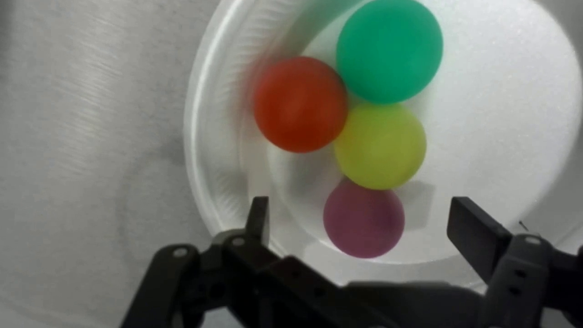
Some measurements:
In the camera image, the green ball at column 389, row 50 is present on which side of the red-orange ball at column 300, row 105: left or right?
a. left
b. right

b. right

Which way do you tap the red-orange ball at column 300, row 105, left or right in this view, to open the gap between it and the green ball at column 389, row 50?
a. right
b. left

b. left

